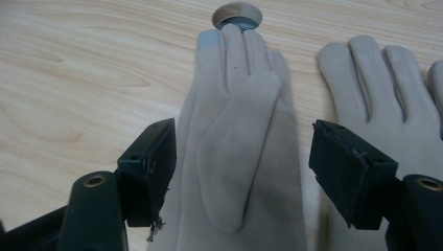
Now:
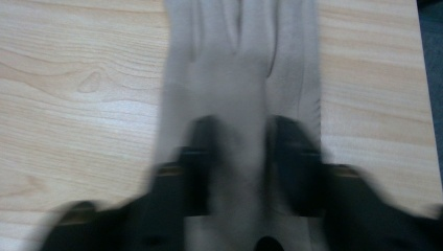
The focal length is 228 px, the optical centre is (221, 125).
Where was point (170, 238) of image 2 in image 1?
on the gripper
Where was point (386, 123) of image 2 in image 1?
out of view
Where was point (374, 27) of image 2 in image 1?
out of view
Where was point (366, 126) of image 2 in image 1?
out of view
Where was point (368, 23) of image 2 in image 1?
out of view
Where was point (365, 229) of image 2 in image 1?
on the gripper
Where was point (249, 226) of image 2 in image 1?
out of view
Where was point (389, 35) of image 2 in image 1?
out of view
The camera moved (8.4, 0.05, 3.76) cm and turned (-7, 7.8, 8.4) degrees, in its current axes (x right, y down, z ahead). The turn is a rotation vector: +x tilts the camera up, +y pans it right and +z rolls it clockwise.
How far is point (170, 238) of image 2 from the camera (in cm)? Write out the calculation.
In image 1: it moves with the camera, so can't triangulate
Depth ≈ 4.8 cm
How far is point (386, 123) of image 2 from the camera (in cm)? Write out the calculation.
In image 1: out of view, so can't triangulate
Depth ≈ 11.8 cm
